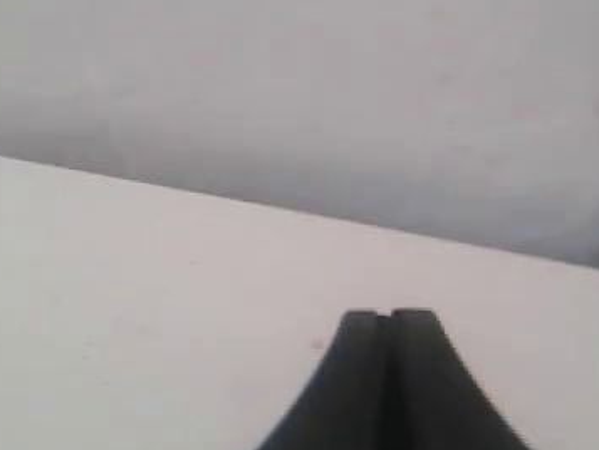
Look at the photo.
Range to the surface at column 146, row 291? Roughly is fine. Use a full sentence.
Seen from the camera, the surface at column 146, row 291 lies at a depth of 54 cm.
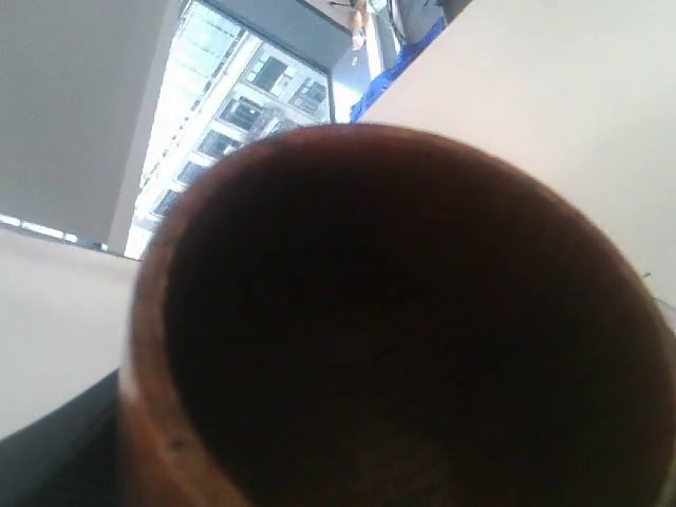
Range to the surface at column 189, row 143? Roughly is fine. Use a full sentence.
Seen from the camera, the surface at column 189, row 143 lies at a depth of 294 cm.
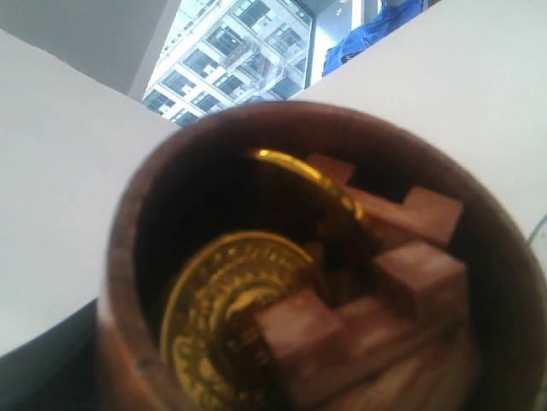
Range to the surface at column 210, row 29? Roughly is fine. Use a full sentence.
Seen from the camera, the surface at column 210, row 29 lies at a depth of 265 cm.
